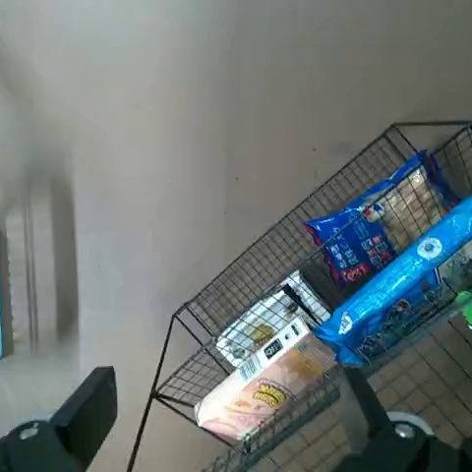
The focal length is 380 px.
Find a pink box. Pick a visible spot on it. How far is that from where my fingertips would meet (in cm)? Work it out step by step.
Where the fingertips would meet: pixel (231, 371), depth ≈ 15.6 cm
Pink box: pixel (293, 359), depth ≈ 39.2 cm
Ahead = object depth - fingertip depth = 39.2 - 15.6 = 23.6 cm
Right of the fingertips ≈ 5.1 cm
Down from the fingertips ≈ 7.1 cm
Straight-line distance = sqrt(ahead^2 + right^2 + down^2) = sqrt(23.6^2 + 5.1^2 + 7.1^2) = 25.2 cm
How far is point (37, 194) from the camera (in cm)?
61.9
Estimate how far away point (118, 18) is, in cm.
57.8
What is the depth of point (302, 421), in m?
0.196
